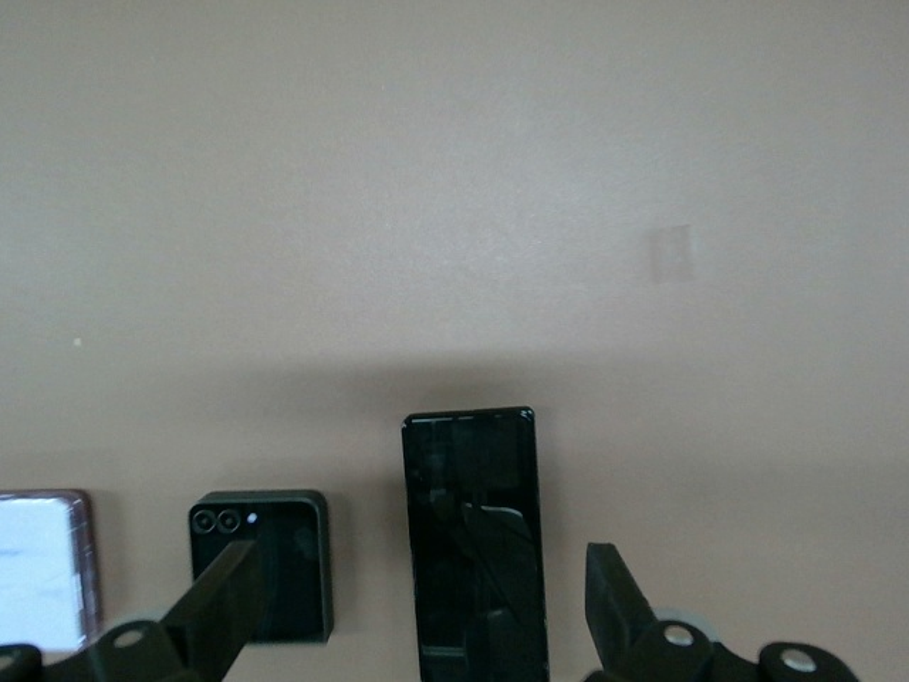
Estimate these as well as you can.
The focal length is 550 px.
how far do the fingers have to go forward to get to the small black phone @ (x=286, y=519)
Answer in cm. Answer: 12.8 cm
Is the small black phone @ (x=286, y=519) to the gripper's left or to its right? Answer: Left
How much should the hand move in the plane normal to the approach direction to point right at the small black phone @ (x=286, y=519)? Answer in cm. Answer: Left by 8.3 cm, down by 4.2 cm
